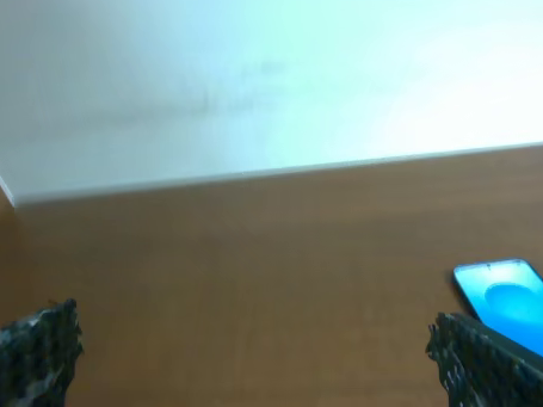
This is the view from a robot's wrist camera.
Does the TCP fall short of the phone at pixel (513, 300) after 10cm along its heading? yep
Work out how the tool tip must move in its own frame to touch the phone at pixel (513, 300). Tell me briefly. Move the gripper 23.0cm right, 17.1cm down and 20.3cm forward.
